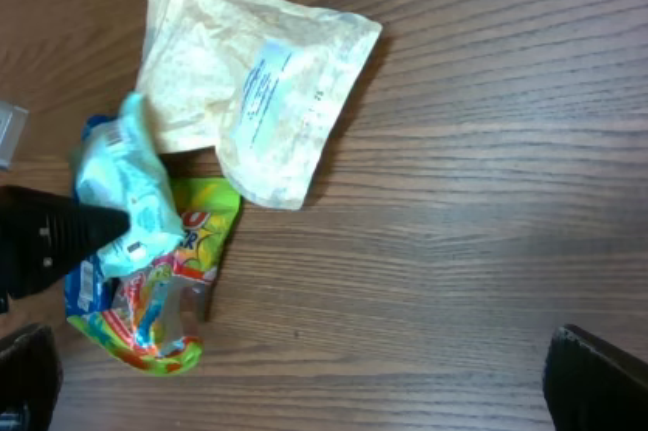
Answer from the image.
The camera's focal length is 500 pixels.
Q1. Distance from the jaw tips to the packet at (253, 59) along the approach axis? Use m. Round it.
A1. 0.29 meters.

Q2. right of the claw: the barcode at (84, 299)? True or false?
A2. False.

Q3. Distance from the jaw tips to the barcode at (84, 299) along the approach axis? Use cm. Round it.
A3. 29 centimeters.

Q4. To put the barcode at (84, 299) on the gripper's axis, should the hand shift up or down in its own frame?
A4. Down.

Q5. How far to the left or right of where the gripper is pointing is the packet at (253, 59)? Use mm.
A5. 35 millimeters left.

